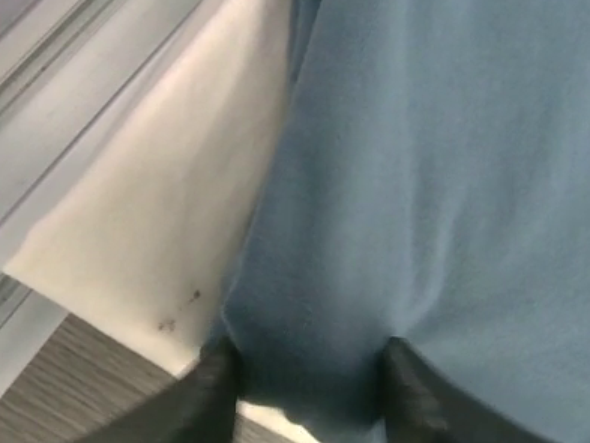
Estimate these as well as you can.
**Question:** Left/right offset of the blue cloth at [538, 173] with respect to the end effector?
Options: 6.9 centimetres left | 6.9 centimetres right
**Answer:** 6.9 centimetres right

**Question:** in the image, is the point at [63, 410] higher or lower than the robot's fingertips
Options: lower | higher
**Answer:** lower

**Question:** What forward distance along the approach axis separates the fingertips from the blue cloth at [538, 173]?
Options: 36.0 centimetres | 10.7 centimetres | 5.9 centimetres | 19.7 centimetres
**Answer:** 5.9 centimetres

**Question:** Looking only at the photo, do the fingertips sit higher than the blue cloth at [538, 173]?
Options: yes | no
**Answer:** no

